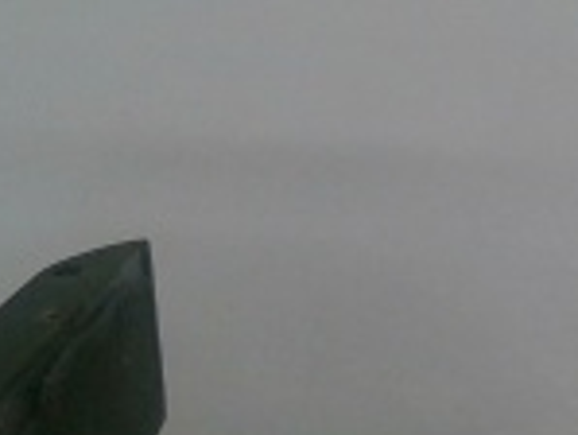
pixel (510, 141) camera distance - 17.6 cm
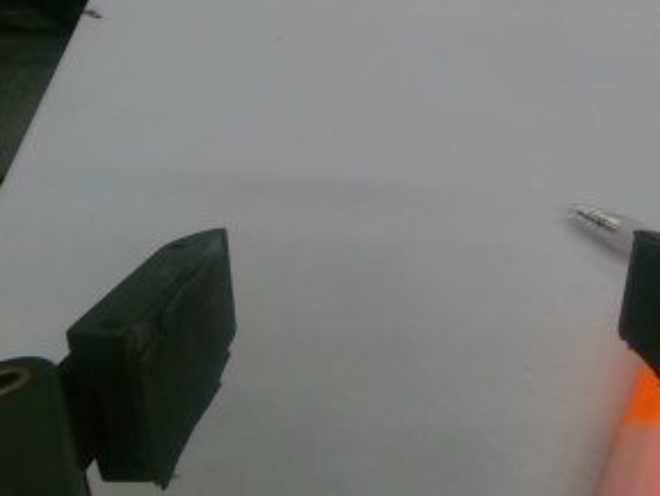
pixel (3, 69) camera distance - 119.8 cm
